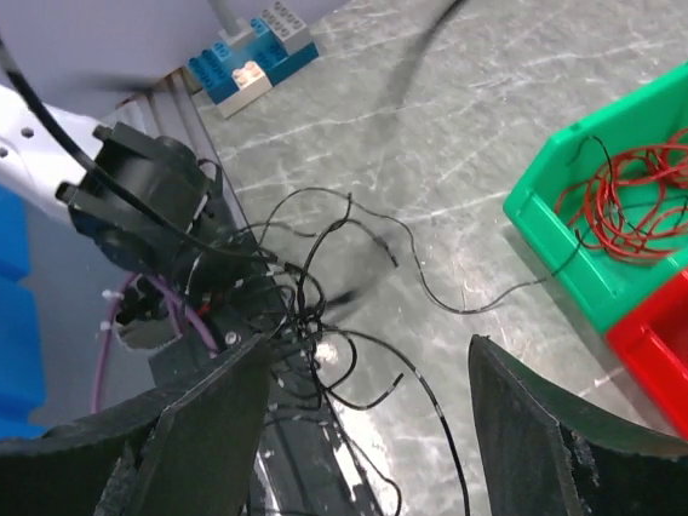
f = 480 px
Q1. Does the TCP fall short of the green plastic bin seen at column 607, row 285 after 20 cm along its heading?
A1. no

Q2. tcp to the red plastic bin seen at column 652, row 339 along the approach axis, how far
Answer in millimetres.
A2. approximately 76 mm

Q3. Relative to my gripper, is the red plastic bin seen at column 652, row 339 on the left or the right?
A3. right

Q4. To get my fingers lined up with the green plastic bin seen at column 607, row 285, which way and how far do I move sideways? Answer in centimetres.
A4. right 14.5 cm

